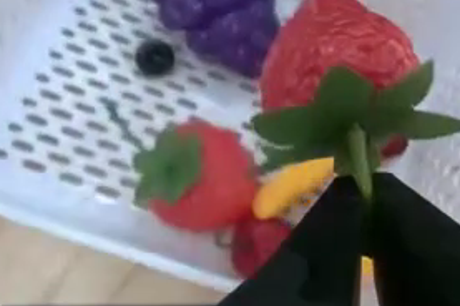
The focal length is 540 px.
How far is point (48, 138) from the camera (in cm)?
20.5
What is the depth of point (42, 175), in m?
0.199
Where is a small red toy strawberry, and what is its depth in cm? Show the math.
Location: (198, 185)
Opposite edges: (140, 177), (255, 172)
Apparent size = √((255 − 140)² + (177 − 172)²) = 115 px
Real size ≈ 4.0 cm
Depth = focal length × real size ÷ apparent size = 540 × 4.0 ÷ 115 = 18.8 cm
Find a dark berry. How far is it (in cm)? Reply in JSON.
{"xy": [153, 57], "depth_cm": 22.2}
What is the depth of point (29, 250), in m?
0.194
